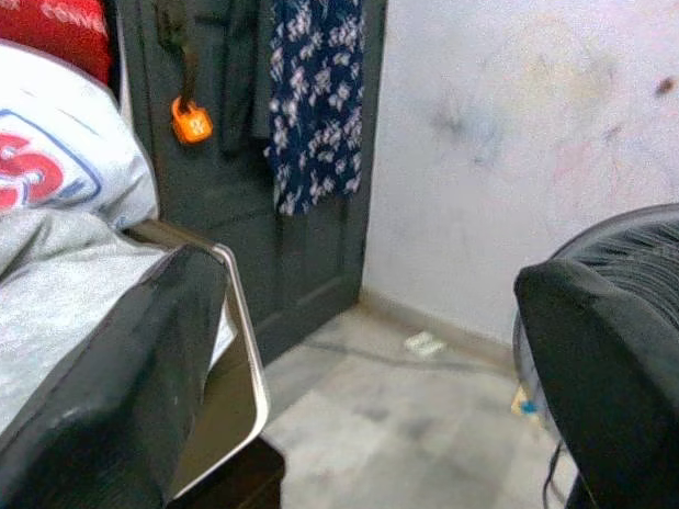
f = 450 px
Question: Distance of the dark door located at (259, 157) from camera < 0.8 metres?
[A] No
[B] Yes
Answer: A

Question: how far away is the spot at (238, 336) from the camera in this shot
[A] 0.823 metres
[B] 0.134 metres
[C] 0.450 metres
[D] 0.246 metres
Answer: C

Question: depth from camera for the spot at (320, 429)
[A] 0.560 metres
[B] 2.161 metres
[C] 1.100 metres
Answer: C

